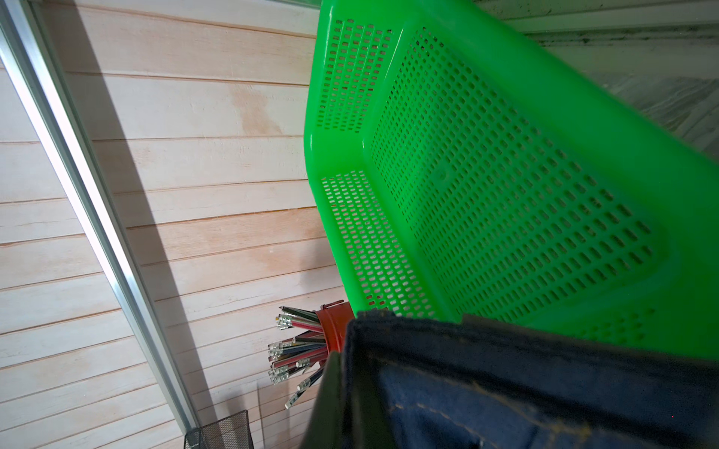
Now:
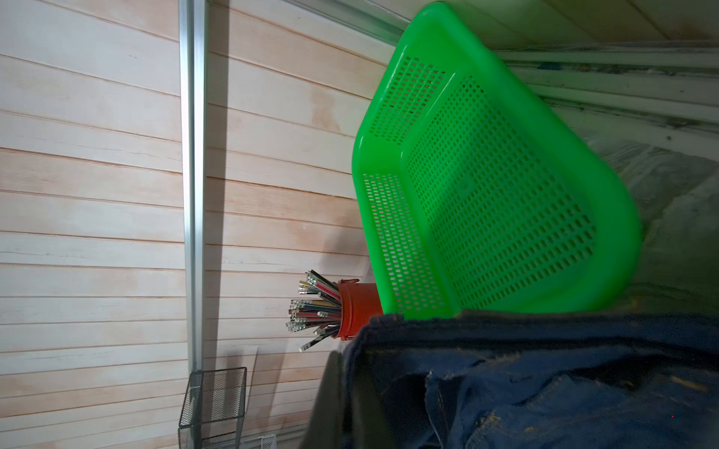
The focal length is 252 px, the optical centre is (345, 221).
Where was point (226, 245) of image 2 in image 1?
[184, 294]
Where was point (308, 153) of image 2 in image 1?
[249, 168]
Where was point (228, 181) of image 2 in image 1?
[161, 225]
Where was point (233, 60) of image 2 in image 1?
[110, 76]
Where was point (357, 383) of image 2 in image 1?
on the gripper
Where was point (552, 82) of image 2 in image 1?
[534, 12]
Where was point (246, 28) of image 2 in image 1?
[113, 29]
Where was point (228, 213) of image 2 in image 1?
[174, 261]
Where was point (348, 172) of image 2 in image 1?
[305, 178]
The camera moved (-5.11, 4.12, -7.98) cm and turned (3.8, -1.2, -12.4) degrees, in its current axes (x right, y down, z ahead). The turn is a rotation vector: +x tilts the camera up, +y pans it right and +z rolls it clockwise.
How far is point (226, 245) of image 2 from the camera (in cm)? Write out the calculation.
Same point in image 1: (184, 294)
Lens distortion: small
With the camera's turn undone = (184, 294) rotated by (-3.8, 1.2, 12.4) degrees = (175, 275)
Shift in x = 175 - 226 = -51 px
Pixels from centre = 175 - 345 = -170 px
Depth = (focal length · move right - pixels from centre · move ahead) / shift = (252 · (-5.11) - (-170) · (-7.98)) / (-51) = (-1287.72 - 1356.6) / (-51) = -2644.32 / (-51) = 51.8 cm
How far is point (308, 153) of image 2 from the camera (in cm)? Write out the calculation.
Same point in image 1: (249, 168)
Lens distortion: small
With the camera's turn undone = (249, 168) rotated by (-3.8, 1.2, 12.4) degrees = (268, 167)
Shift in x = 268 - 308 = -40 px
Pixels from centre = 268 - 345 = -77 px
Depth = (focal length · move right - pixels from centre · move ahead) / shift = (252 · (-5.11) - (-77) · (-7.98)) / (-40) = (-1287.72 - 614.46) / (-40) = -1902.18 / (-40) = 47.6 cm
